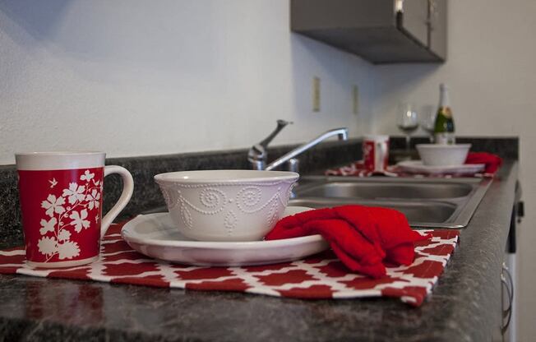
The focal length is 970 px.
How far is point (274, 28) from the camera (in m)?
2.398
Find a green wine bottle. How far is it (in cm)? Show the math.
Pixel: (444, 118)
Endpoints: (442, 83), (444, 143)
Apparent size = sqrt((444 - 442)^2 + (143 - 83)^2) = 60 px
True size ≈ 21.0 cm
Depth = focal length * true size / apparent size = 970 * 21.0 / 60 = 339.5 cm
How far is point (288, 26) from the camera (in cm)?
253.0
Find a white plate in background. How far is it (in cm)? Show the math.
Pixel: (439, 168)
Endpoints: (396, 165), (483, 168)
Apparent size = sqrt((483 - 396)^2 + (168 - 165)^2) = 87 px
True size ≈ 22.2 cm
Depth = focal length * true size / apparent size = 970 * 22.2 / 87 = 247.5 cm
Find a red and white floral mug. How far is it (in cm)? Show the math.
Pixel: (66, 205)
Endpoints: (55, 266), (75, 152)
Apparent size = sqrt((75 - 55)^2 + (266 - 152)^2) = 116 px
True size ≈ 13.1 cm
Depth = focal length * true size / apparent size = 970 * 13.1 / 116 = 109.5 cm
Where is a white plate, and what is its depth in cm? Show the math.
Pixel: (214, 252)
Endpoints: (122, 238), (325, 249)
Apparent size = sqrt((325 - 122)^2 + (249 - 238)^2) = 203 px
True size ≈ 22.5 cm
Depth = focal length * true size / apparent size = 970 * 22.5 / 203 = 107.5 cm
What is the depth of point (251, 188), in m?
1.114
